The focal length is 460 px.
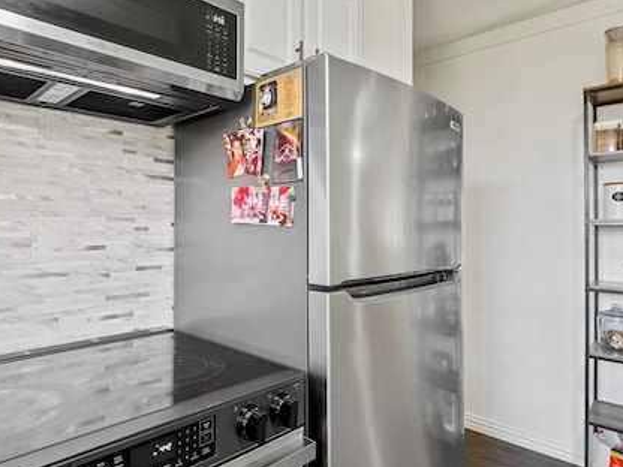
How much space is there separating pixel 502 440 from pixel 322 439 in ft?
7.24

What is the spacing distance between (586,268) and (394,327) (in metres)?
1.47

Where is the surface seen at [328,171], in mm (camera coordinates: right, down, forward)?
(38, -144, 1064)

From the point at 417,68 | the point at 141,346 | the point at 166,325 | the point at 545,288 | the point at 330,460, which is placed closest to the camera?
the point at 330,460

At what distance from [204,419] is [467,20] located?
2.63 meters

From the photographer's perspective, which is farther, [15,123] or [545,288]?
[545,288]

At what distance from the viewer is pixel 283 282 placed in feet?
3.77

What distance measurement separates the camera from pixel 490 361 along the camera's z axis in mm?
2879

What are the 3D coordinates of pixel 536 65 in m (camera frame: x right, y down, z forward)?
(1.28, -0.96, 2.66)

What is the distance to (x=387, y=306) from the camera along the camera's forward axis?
1.19 meters

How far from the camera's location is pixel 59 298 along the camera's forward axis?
126 cm

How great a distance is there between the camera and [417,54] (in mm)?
3172

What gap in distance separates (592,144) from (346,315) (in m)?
1.92

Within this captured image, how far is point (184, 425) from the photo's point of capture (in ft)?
2.66

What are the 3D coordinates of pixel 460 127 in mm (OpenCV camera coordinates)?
(514, -367, 1612)

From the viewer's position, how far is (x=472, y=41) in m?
2.90

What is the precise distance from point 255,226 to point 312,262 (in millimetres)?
218

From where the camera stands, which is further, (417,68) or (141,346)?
(417,68)

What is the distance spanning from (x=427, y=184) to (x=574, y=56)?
1.77 metres

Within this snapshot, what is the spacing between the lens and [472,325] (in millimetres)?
2945

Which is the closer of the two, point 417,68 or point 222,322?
point 222,322

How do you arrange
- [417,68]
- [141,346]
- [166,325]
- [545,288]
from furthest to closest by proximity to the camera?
[417,68] > [545,288] > [166,325] > [141,346]

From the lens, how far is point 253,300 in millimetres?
1229
